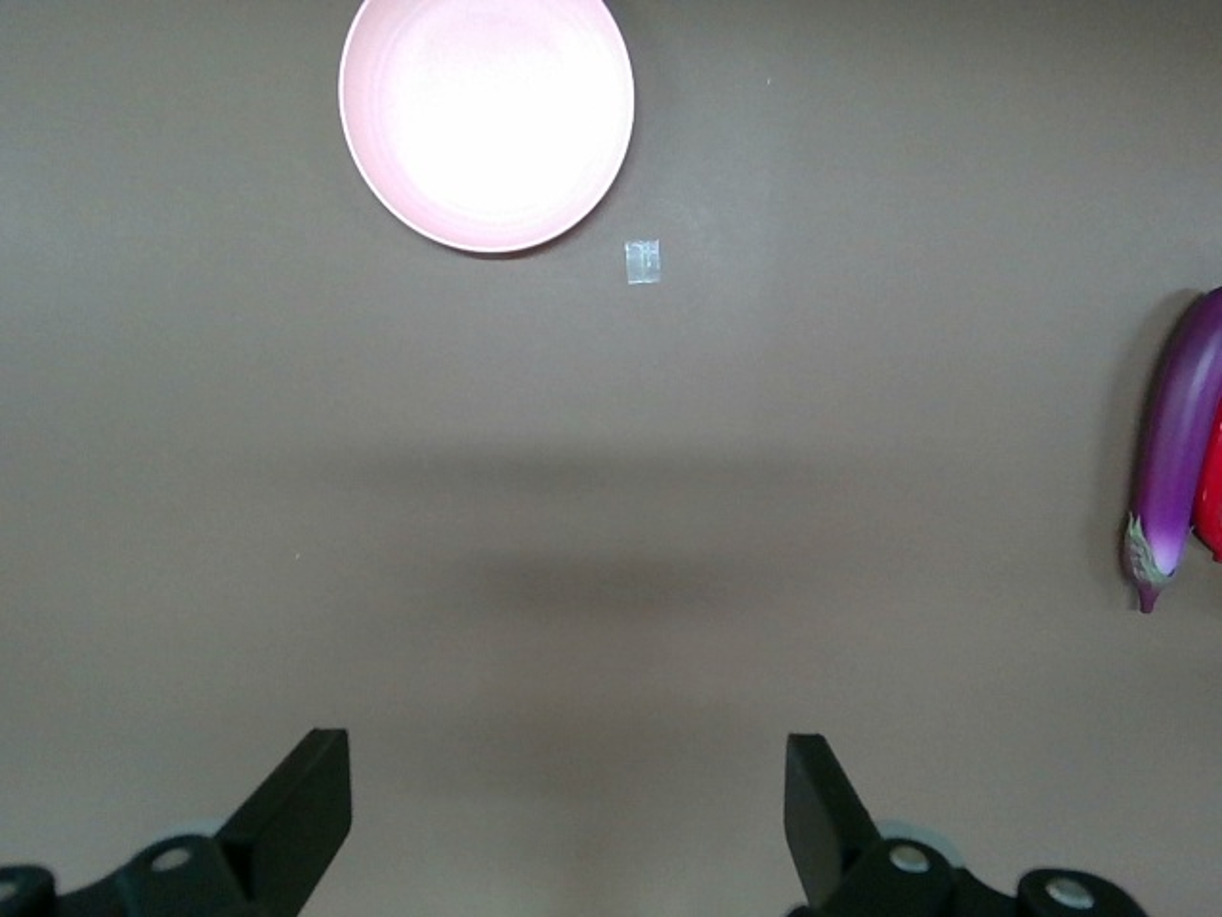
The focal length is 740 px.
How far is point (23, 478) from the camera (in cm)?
56.3
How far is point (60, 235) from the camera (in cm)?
53.0
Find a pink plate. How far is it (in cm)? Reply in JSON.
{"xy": [487, 121], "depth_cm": 51.3}
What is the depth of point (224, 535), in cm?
57.3
